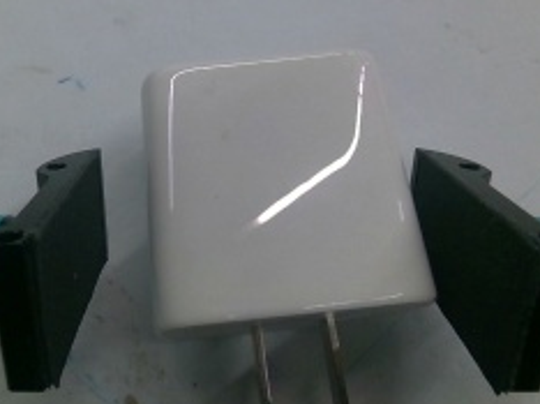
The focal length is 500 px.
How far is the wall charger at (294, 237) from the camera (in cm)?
7.9
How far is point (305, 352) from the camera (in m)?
0.10
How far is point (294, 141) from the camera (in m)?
0.08
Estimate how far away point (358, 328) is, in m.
0.10
